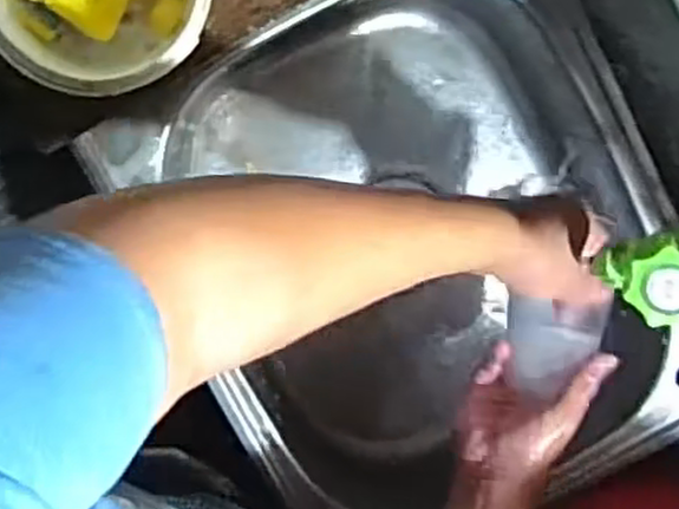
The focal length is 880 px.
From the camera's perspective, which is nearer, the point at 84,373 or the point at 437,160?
the point at 84,373

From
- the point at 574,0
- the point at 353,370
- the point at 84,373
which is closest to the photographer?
the point at 84,373

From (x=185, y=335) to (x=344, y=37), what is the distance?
1.639 feet

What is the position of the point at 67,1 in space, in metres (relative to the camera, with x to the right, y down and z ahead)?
(-0.168, -0.157, 0.539)

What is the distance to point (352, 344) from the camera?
822mm

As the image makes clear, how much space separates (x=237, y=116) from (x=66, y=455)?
56.3 cm

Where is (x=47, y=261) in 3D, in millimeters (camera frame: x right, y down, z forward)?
(-93, 2, 282)

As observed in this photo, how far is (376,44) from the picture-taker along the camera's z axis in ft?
2.618

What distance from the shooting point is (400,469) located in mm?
810

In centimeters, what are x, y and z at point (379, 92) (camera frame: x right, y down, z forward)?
(3.8, -15.2, 81.3)

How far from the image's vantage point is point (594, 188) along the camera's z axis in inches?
29.74

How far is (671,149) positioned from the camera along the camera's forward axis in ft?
2.237

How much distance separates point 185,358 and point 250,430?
1.186 ft

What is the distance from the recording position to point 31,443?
0.232m

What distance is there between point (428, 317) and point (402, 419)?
0.097 metres

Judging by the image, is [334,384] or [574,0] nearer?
[574,0]

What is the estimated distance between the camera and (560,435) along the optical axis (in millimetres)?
634

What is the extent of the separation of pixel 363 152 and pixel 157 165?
0.220 meters

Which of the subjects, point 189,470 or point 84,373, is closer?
point 84,373

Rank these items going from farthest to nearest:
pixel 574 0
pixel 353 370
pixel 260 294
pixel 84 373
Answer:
pixel 353 370
pixel 574 0
pixel 260 294
pixel 84 373

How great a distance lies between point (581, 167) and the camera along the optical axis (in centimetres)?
76.4

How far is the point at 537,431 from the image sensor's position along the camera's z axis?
0.634 meters

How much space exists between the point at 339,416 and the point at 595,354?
0.873 feet
